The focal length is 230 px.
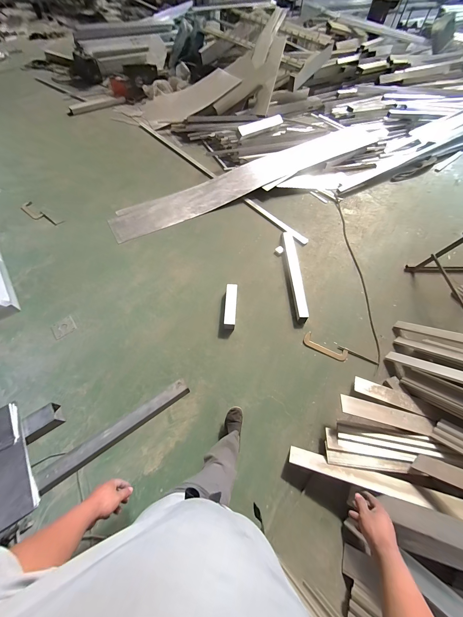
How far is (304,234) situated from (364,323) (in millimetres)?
955

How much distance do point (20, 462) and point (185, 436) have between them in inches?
29.10

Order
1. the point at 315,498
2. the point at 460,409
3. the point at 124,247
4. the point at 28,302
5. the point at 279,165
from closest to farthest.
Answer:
the point at 315,498, the point at 460,409, the point at 28,302, the point at 124,247, the point at 279,165

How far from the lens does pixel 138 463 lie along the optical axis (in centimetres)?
125.7

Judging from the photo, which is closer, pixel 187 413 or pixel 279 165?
pixel 187 413

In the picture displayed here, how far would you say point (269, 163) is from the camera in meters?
2.432

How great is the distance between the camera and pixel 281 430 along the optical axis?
1.363m

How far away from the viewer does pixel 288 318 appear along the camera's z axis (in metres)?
1.687

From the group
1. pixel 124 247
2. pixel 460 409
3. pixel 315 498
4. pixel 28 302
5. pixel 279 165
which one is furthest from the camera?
pixel 279 165

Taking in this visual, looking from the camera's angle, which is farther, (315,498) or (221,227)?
(221,227)

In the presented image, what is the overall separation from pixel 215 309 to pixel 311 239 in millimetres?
1133

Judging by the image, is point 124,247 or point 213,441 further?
point 124,247

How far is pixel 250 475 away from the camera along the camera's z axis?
1.270 meters

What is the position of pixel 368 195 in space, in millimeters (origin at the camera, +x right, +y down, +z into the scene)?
(1378, -1133, 2329)

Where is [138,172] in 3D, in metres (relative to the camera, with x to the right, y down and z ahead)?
(-0.961, -1.411, 2.399)

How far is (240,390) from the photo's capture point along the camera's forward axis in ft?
4.787

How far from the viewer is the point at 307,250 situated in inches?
81.02

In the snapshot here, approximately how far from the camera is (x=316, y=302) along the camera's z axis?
1733 millimetres

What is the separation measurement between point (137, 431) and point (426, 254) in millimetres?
2681

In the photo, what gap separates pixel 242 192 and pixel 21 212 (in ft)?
6.629

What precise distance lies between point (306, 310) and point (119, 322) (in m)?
1.359

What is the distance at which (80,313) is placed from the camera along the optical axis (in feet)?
5.530

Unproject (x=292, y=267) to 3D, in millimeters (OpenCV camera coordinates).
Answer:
(487, -326, 1848)
